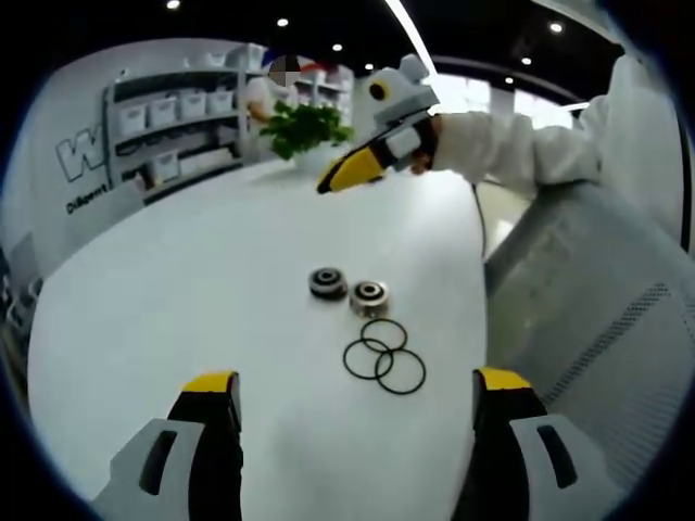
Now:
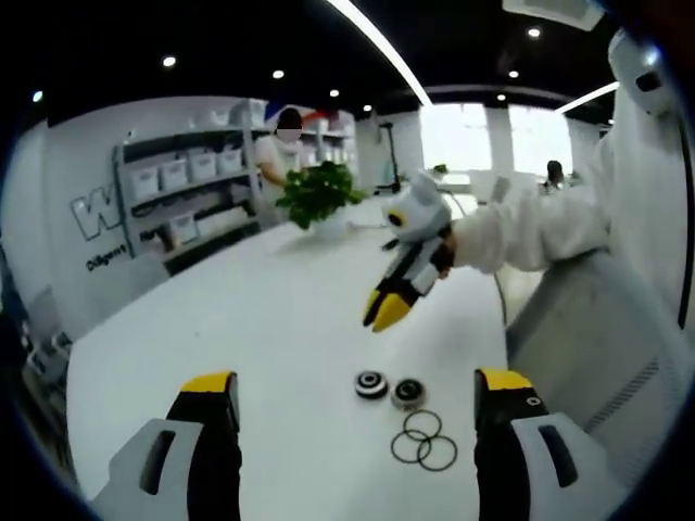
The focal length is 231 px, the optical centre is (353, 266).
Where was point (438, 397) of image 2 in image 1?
[404, 308]
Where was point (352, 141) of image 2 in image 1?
[348, 96]
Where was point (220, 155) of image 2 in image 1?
[212, 95]
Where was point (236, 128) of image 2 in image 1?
[231, 70]
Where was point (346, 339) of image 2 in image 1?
[310, 245]
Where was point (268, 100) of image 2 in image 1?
[268, 47]
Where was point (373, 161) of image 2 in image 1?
[366, 118]
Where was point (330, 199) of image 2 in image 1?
[315, 131]
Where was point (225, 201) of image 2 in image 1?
[211, 142]
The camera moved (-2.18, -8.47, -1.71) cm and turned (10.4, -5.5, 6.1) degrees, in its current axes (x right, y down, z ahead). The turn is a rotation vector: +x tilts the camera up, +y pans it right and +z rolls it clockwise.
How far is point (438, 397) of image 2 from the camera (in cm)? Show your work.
Same point in image 1: (404, 308)
Lens distortion: too large to triangulate
Estimated depth ≈ 24.4 cm
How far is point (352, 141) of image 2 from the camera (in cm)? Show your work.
Same point in image 1: (348, 96)
Lens distortion: too large to triangulate
Estimated depth ≈ 432.4 cm
